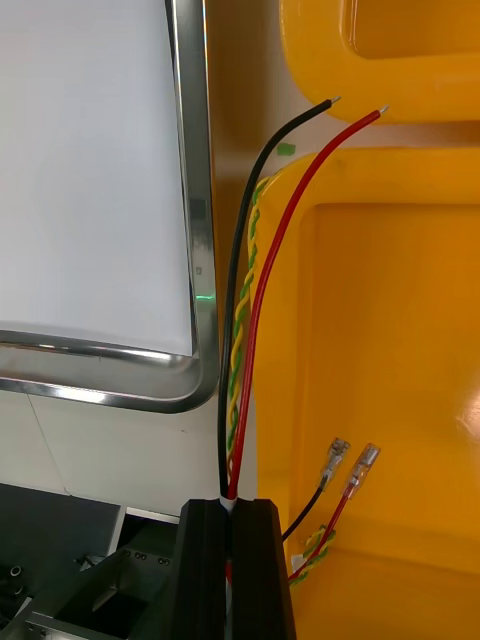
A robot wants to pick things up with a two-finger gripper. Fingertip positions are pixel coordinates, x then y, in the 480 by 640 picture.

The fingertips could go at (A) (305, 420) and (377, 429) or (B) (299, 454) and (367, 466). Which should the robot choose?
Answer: B

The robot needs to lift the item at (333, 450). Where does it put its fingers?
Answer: [[306, 454], [358, 467]]

